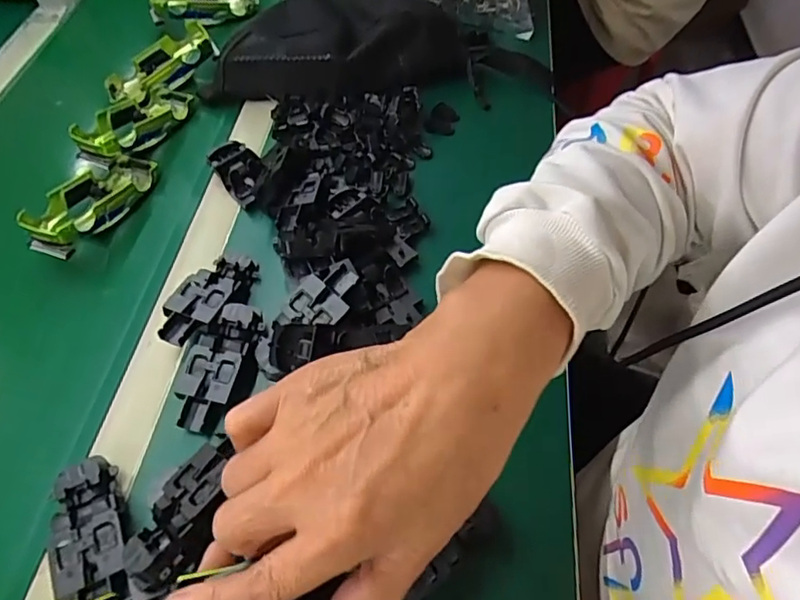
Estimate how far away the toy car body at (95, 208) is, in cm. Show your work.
Edges: (32, 249), (150, 160)
True size ≈ 14.1 cm
Size in pixels = √((150 − 32)² + (249 − 160)²) = 148 px
Focal length ≈ 550 px
Distance from the camera = focal length × true size / size in pixels = 550 × 14.1 / 148 = 52.4 cm
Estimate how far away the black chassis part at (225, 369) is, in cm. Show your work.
Edges: (241, 303), (197, 434)
True size ≈ 10.4 cm
Size in pixels = √((241 − 197)² + (434 − 303)²) = 138 px
Distance from the camera = focal length × true size / size in pixels = 550 × 10.4 / 138 = 41.4 cm
